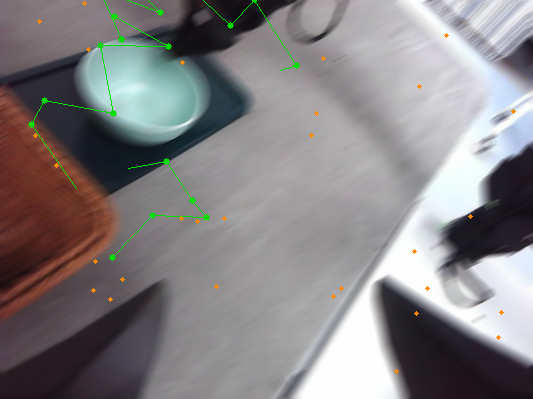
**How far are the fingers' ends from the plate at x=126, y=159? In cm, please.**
32.4 cm

